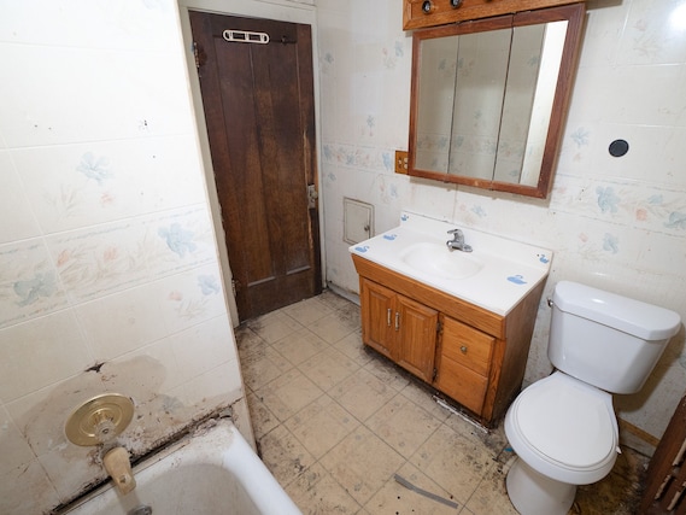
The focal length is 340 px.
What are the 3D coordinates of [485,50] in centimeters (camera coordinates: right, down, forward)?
(66, -95, 151)

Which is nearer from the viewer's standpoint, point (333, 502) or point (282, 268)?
point (333, 502)

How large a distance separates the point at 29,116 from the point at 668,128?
1.89 meters

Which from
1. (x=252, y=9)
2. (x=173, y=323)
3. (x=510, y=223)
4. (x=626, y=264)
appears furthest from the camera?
(x=252, y=9)

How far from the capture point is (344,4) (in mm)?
2049

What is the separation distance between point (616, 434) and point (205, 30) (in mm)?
2681

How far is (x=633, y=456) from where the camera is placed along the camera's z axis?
4.96 feet

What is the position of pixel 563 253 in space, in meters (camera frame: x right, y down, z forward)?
(1.02, -0.02, 1.50)

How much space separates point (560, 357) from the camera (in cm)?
144

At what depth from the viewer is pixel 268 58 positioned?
212 centimetres

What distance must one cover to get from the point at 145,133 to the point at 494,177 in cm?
144

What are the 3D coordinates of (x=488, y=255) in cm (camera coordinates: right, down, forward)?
(78, -1, 176)

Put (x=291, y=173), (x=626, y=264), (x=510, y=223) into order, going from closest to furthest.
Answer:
(x=626, y=264)
(x=510, y=223)
(x=291, y=173)

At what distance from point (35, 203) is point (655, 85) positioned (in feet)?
6.27

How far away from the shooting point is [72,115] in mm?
813

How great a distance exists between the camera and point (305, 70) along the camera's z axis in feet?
7.52

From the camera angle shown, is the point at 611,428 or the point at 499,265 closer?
the point at 611,428

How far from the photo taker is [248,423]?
1.45 metres

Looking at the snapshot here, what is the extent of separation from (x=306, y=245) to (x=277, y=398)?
1206mm

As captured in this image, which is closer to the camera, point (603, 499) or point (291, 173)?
point (603, 499)

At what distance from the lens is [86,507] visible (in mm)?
1043

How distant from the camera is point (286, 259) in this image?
8.72 ft

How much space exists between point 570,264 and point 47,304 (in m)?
1.90
